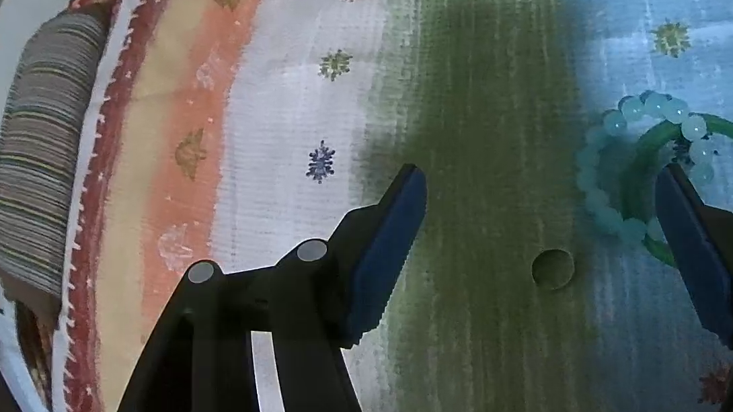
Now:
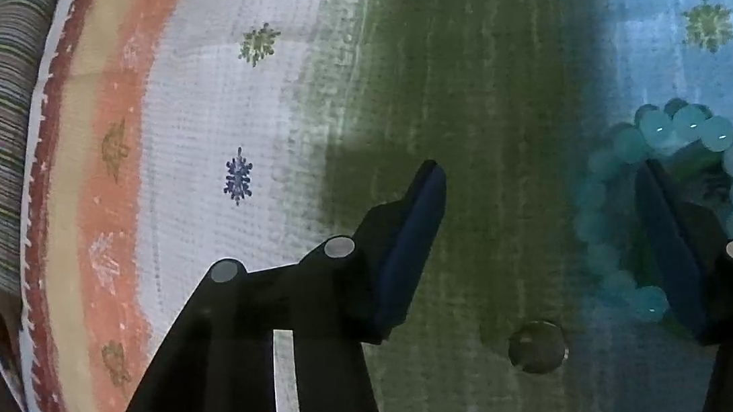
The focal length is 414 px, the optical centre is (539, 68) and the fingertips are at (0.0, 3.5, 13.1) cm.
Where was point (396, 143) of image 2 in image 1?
[448, 130]
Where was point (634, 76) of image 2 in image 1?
[616, 77]
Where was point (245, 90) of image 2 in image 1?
[325, 98]
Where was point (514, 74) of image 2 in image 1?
[531, 80]
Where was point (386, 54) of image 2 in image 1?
[437, 70]
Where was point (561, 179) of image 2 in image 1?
[567, 149]
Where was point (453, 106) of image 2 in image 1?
[489, 103]
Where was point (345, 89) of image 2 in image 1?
[407, 95]
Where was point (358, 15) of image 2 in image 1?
[413, 43]
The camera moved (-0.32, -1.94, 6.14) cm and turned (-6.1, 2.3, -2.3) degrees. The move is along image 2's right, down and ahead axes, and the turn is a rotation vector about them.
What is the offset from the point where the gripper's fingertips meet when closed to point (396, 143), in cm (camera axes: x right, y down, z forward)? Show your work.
Match in image 1: (448, 130)
Lens distortion: small
Without the rotation = (448, 130) rotated by (6.1, -2.3, 2.3) degrees = (430, 82)
Parallax in y = 82 - 143 = -61 px
Pixels from centre = 82 - 68 = 14 px
Depth = (focal length * move down - pixels from centre * move ahead) / parallax = (414 * (-1.94) - 14 * 6.14) / (-61) = (-803.16 - 85.96) / (-61) = -889.12 / (-61) = 14.6 cm
Right of the camera: about -5.3 cm
Down from the camera: about 2.8 cm
From the fingertips = (right, down, depth) - fingertips = (-5.3, 2.8, 14.6) - (0.0, 3.5, 13.1) = (-5.3, -0.7, 1.5) cm
Is that point where the fingertips would close? no
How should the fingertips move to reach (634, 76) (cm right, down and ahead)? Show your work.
Match in image 1: (616, 77)
Lens distortion: small
Without the rotation = (616, 77) rotated by (6.1, -2.3, 2.3) degrees = (600, 36)
Parallax in y = 36 - 76 = -40 px
Pixels from centre = 36 - 68 = -32 px
Depth = (focal length * move down - pixels from centre * move ahead) / parallax = (414 * (-1.94) - (-32) * 6.14) / (-40) = (-803.16 - (-196.48)) / (-40) = -606.68 / (-40) = 15.2 cm
Right of the camera = (x - centre x) * depth / focal length = (634 - 539) * 15.2 / 414 = 3.5 cm
Down from the camera = (y - centre y) * depth / focal length = (76 - 68) * 15.2 / 414 = 0.3 cm
From the fingertips = (right, down, depth) - fingertips = (3.5, 0.3, 15.2) - (0.0, 3.5, 13.1) = (3.5, -3.2, 2.1) cm
Is that point where the fingertips would close? no
